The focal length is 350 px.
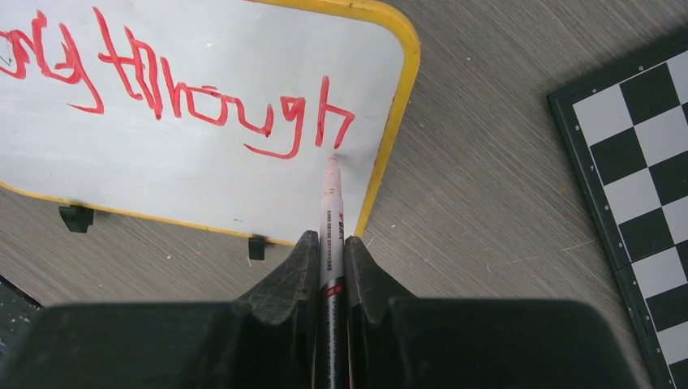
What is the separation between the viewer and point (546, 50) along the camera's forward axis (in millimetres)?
280

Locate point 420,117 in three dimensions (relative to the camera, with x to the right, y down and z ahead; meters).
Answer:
(0.068, -0.069, 0.295)

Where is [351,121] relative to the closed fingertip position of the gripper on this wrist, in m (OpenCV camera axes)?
(0.009, -0.054, 0.012)

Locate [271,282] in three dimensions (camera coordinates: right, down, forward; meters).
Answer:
(-0.018, 0.022, 0.092)

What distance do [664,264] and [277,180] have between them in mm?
326

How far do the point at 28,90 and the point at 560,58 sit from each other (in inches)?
14.02

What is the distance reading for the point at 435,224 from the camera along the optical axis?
1.027 ft

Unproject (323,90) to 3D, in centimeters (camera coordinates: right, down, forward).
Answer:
(-0.7, -4.6, 14.9)

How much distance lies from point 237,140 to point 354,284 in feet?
0.41

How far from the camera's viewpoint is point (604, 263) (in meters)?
0.31

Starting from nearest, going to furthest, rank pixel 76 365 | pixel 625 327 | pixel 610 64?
pixel 76 365 → pixel 610 64 → pixel 625 327

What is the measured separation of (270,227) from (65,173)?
0.15 meters

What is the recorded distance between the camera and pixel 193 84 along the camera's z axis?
0.16m

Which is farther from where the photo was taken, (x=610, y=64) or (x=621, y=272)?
(x=621, y=272)

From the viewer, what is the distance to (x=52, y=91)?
0.570 ft

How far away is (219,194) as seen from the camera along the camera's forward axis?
0.783 feet

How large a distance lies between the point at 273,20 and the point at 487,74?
219 millimetres

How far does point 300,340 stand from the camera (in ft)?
0.24

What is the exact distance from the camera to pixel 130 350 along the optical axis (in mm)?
31

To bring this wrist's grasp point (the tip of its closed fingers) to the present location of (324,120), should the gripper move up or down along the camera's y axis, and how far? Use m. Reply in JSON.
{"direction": "up", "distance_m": 0.055}

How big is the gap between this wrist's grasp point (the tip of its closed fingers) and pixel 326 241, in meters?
0.01

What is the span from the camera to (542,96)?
0.29 metres

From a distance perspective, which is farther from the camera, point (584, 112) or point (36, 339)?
point (584, 112)

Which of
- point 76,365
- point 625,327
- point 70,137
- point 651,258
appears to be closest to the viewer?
point 76,365

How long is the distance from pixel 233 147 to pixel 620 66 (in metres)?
0.29

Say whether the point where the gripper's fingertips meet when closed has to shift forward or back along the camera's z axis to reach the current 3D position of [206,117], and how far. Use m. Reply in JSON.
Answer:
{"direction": "forward", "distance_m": 0.025}

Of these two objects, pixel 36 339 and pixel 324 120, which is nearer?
pixel 36 339
